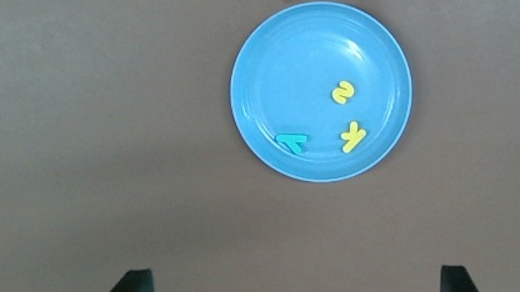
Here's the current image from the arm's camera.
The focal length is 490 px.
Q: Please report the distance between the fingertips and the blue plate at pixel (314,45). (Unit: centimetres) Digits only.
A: 39.4
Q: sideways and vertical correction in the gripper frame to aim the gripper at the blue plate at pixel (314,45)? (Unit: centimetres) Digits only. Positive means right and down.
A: -0.8, -8.3
